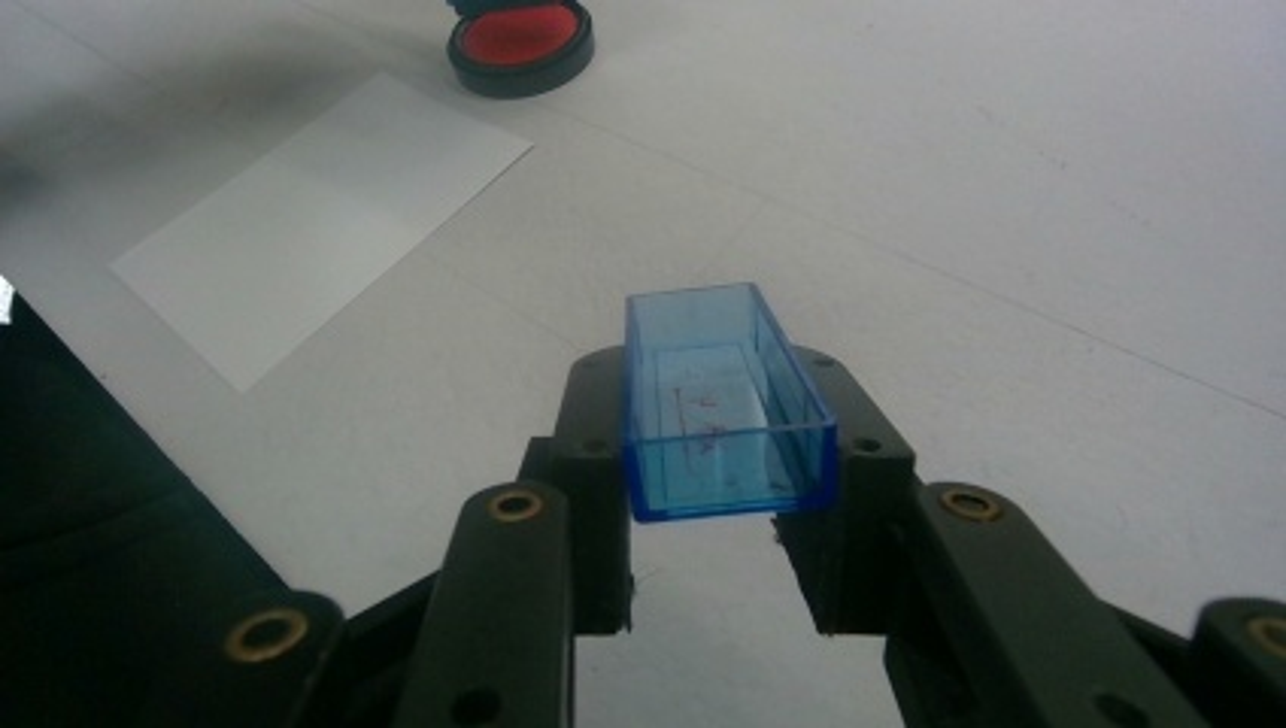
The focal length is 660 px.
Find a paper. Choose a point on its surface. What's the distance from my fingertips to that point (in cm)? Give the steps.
Where the fingertips would meet: pixel (694, 401), depth ≈ 11.2 cm
Paper: pixel (323, 219), depth ≈ 26.8 cm
Ahead = object depth − fingertip depth = 26.8 − 11.2 = 15.6 cm
Right of the fingertips ≈ -13.9 cm
Down from the fingertips ≈ -6.5 cm
Total distance = √(ahead² + right² + down²) = √(15.6² + (-13.9)² + (-6.5)²) = 21.9 cm
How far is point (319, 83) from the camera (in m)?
0.323
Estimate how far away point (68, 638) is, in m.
0.189
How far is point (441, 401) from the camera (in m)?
0.213
